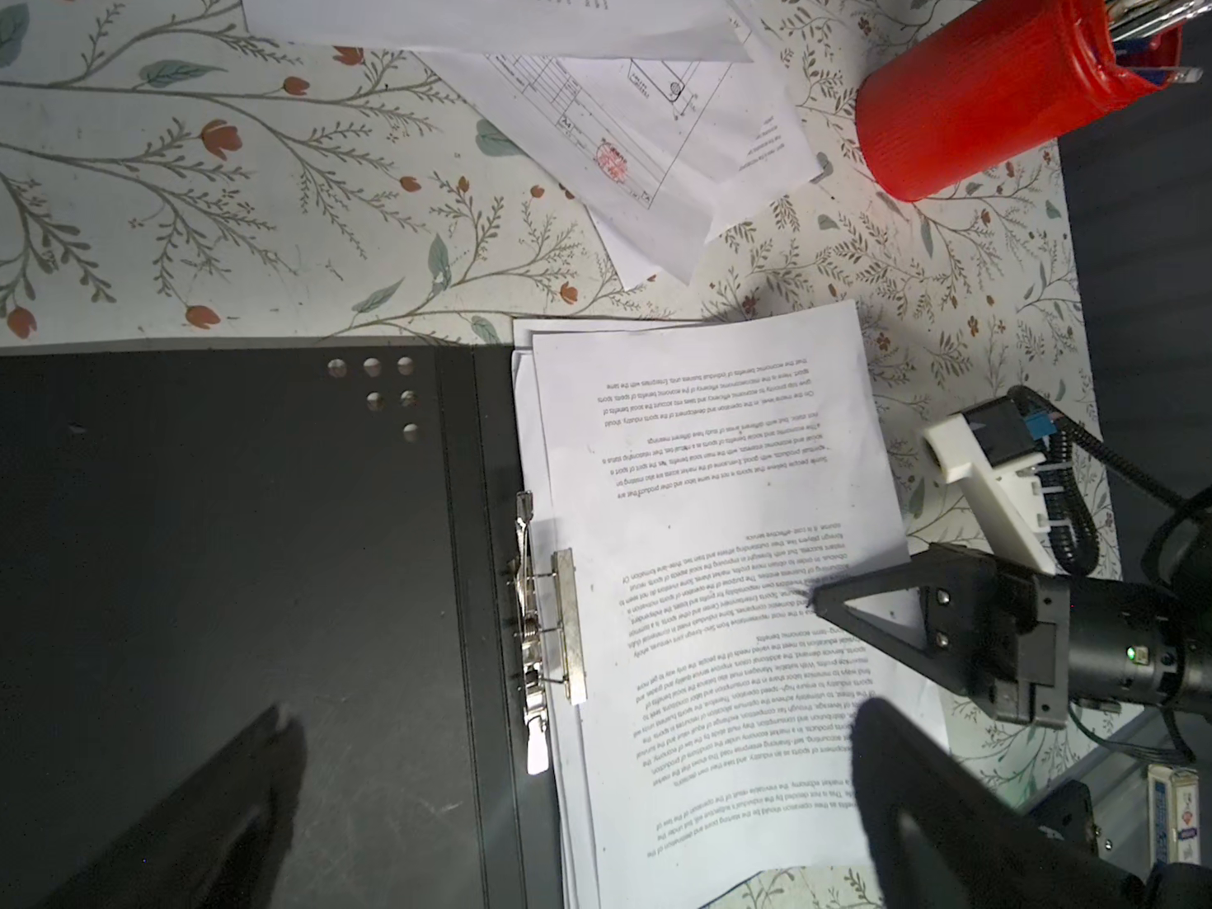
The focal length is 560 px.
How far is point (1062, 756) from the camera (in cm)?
50.0
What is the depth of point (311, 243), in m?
0.255
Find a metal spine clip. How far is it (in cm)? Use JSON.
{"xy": [562, 570], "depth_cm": 27.1}
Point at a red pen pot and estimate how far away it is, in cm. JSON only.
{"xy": [1013, 75], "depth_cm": 35.1}
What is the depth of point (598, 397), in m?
0.309
